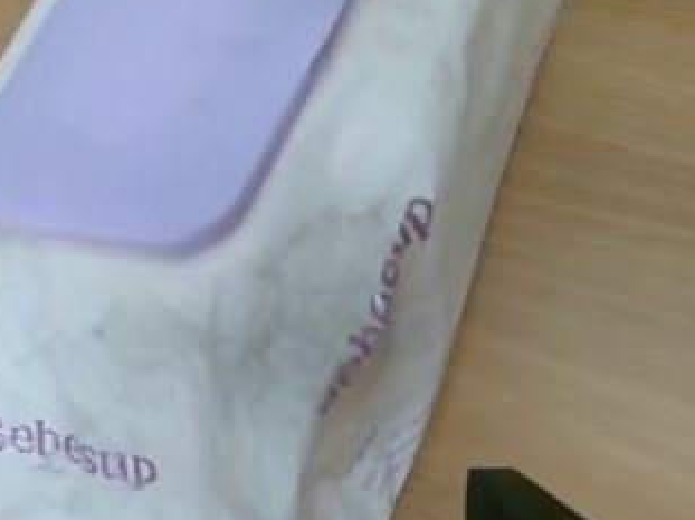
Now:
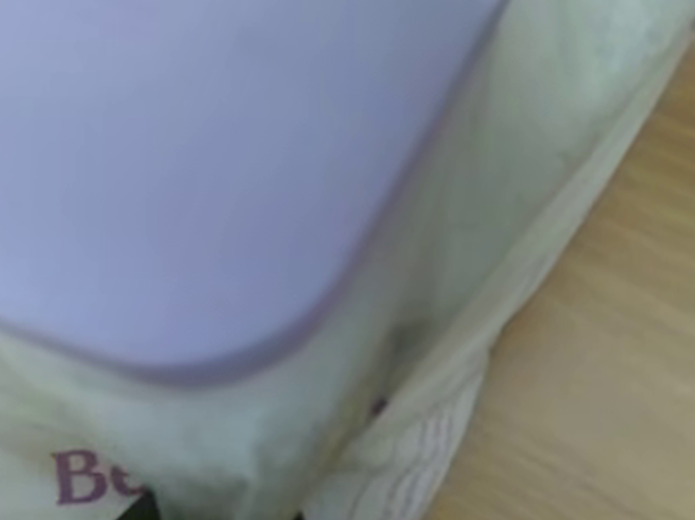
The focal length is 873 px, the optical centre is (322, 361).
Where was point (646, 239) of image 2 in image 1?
[481, 282]
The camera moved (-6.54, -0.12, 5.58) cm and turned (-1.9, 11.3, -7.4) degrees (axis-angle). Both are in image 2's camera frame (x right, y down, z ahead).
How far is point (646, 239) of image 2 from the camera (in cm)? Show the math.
In image 1: (481, 282)
Lens distortion: small
Without the rotation = (481, 282) rotated by (1.9, -11.3, 7.4) degrees = (318, 264)
Shift in x = 318 - 646 = -328 px
Pixels from centre = 318 - 322 = -4 px
Depth = (focal length * move right - pixels from centre * move ahead) / shift = (873 * (-6.54) - (-4) * 5.58) / (-328) = (-5709.42 - (-22.32)) / (-328) = -5687.1 / (-328) = 17.3 cm
